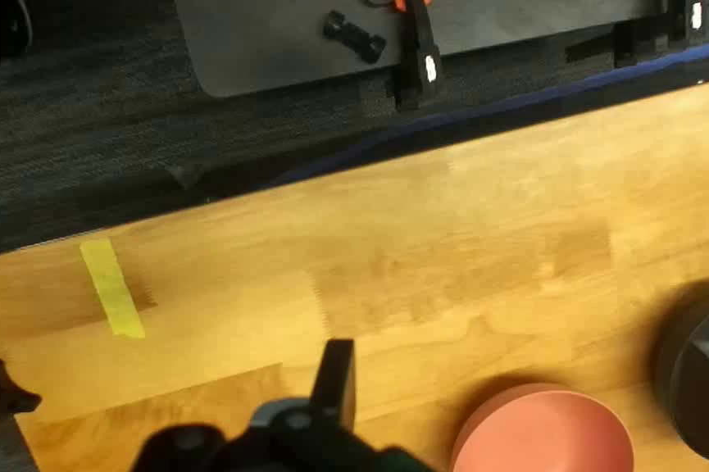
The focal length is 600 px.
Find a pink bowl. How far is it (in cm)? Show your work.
Pixel: (543, 442)
Edge pixels: (454, 445), (627, 434)
Apparent span = √((627 − 454)² + (445 − 434)²) = 173 px
Physical span ≈ 16.3 cm
Depth = focal length × physical span / apparent span = 600 × 16.3 / 173 = 56.5 cm
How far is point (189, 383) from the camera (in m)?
0.536
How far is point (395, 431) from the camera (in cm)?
57.7
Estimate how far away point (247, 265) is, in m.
0.518
